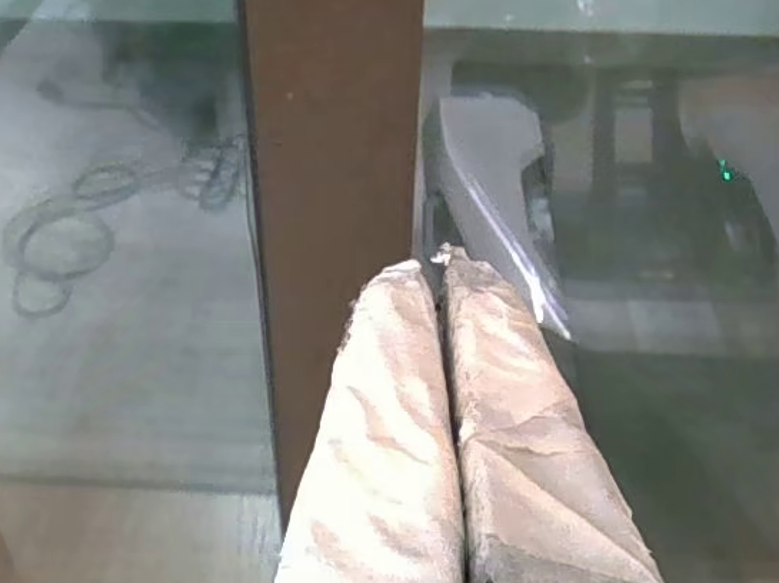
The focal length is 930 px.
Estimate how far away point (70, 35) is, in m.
0.470
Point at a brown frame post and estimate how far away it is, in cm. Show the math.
Pixel: (330, 103)
Edges: (252, 166), (413, 166)
Apparent size = 413 - 252 = 161 px
Actual size ≈ 8.0 cm
Depth = focal length · actual size / apparent size = 930 · 8.0 / 161 = 46.2 cm
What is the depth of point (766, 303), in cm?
62.5
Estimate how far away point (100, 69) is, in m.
0.485
